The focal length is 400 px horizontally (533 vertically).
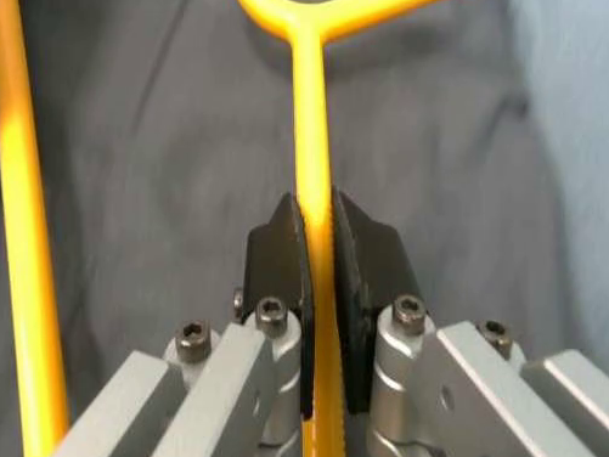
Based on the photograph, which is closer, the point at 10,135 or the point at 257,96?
the point at 10,135

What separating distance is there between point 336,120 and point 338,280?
0.092 meters

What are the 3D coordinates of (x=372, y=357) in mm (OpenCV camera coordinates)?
(16, 23, 94)

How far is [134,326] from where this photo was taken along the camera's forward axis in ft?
0.474

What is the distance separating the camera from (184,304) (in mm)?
149

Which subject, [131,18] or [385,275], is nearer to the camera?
[385,275]

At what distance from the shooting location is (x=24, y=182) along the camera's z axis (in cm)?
12.3

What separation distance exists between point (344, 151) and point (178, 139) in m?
0.076

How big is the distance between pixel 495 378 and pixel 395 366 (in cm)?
2.2

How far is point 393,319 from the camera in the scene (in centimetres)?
9.0

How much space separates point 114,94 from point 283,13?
77 millimetres

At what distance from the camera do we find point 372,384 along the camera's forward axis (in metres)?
0.094

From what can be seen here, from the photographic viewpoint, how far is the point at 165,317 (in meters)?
0.147

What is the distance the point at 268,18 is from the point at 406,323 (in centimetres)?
11.2

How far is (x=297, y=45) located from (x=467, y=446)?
119 mm

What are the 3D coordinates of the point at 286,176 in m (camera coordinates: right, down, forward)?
(-0.008, -0.017, 0.175)

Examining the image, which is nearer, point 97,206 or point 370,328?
point 370,328

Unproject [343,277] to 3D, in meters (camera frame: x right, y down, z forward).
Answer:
(0.010, 0.010, 0.107)

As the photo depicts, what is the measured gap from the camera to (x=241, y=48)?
0.183 m

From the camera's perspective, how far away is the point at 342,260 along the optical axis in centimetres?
11.0

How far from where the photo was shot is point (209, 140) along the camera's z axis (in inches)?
6.66
